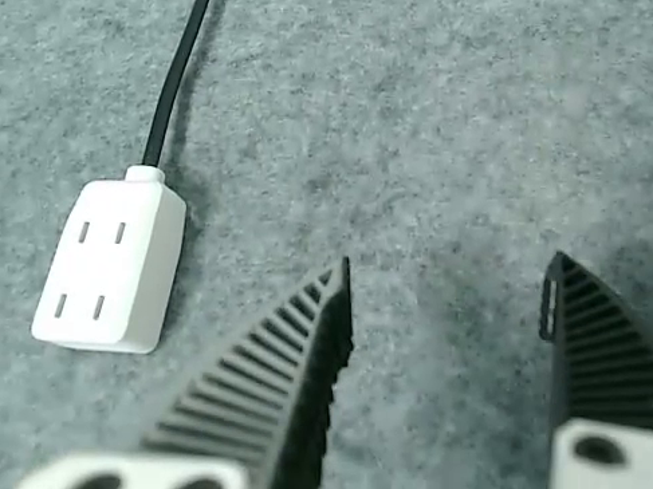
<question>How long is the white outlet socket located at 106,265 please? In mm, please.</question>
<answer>About 50 millimeters.</answer>
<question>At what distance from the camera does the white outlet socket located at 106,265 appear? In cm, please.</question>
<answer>About 15.9 centimeters.</answer>
